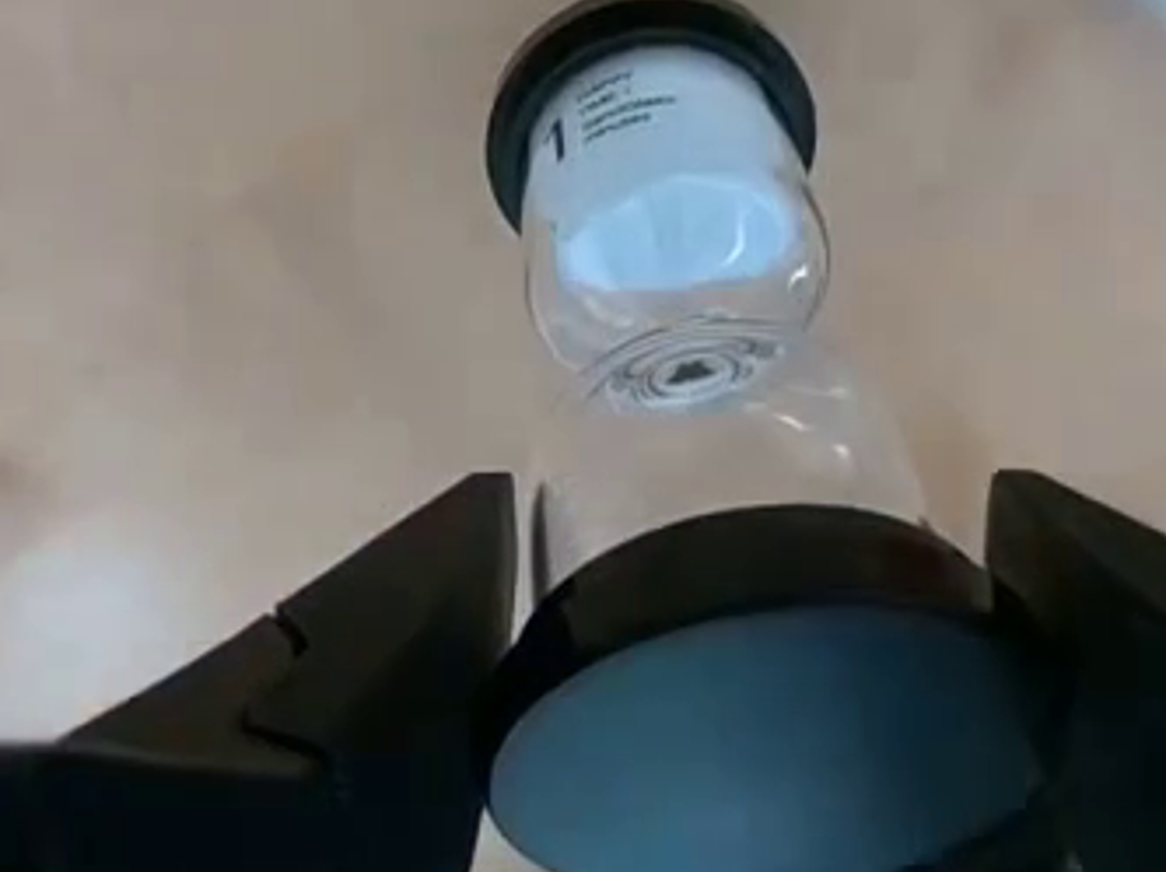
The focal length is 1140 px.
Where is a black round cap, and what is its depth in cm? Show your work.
Pixel: (754, 740)
Opposite edges: (480, 752), (1015, 663)
Apparent size = √((1015 - 480)² + (752 - 663)²) = 542 px
Actual size ≈ 4.1 cm
Depth = focal length × actual size / apparent size = 1140 × 4.1 / 542 = 8.6 cm
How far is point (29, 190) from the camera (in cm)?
19.5
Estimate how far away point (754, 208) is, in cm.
14.1
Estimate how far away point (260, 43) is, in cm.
18.3
